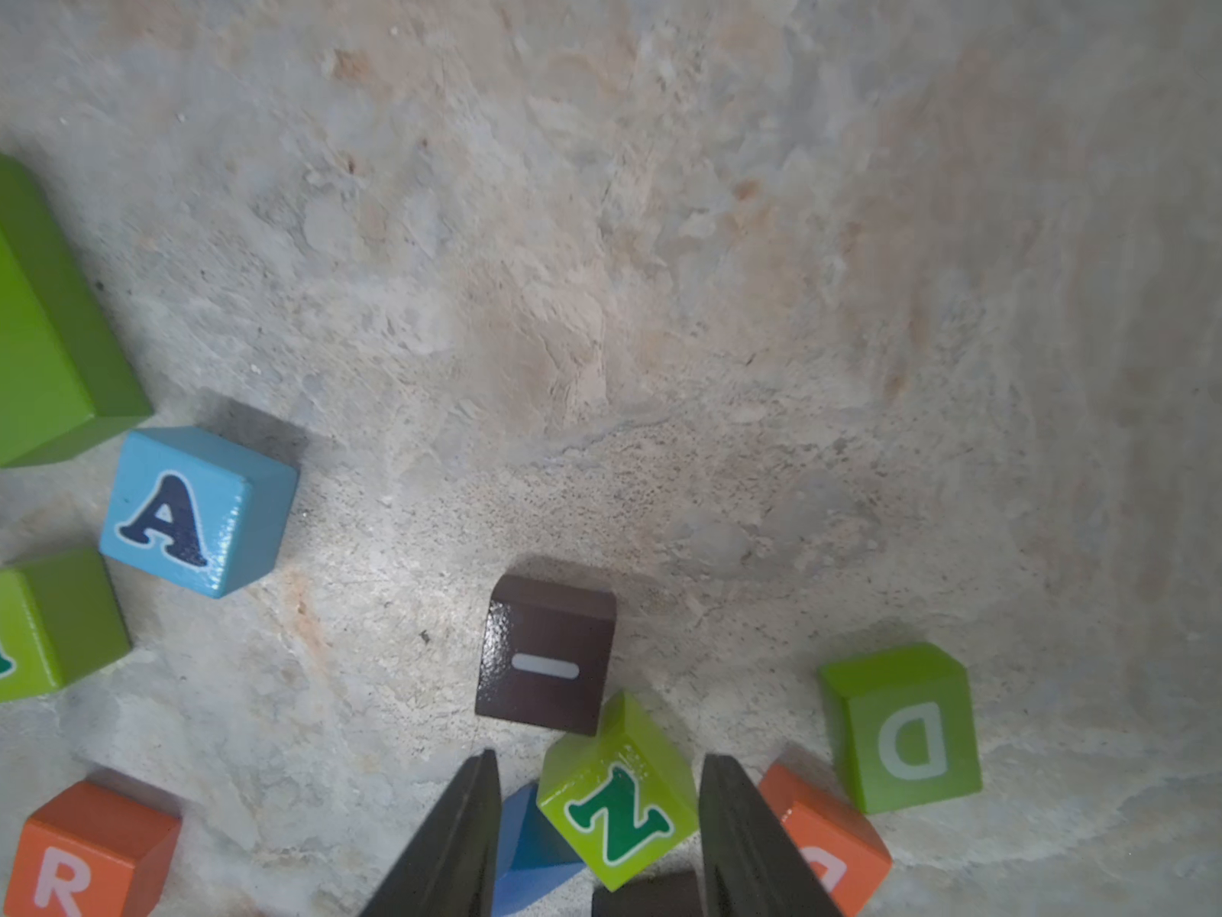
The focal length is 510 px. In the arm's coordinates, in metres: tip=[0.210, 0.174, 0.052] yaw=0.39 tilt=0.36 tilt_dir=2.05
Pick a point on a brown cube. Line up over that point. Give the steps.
Brown cube: pixel (552, 625)
Where the gripper would land: (607, 702)
Gap right in the picture ≈ -0.012 m
Gap up in the picture ≈ 0.017 m
Picture right, in the arm's axes = (cos(yaw), sin(yaw)) = (cos(0.39), sin(0.39)) = (0.925, 0.380)
Picture up, in the arm's axes = (-sin(yaw), cos(yaw)) = (-0.380, 0.925)
Move = gap right · picture right + gap up · picture up = -0.012 · (0.925, 0.380) + 0.017 · (-0.380, 0.925) = (-0.018, 0.011) m
Target = tip + move = (0.210, 0.174) + (-0.018, 0.011) = (0.192, 0.185) m
Distance to move = √((-0.018)² + 0.011²) = 0.021 m
Lined up already (within 0.02 m)? 0.021 ≥ 0.02, so no
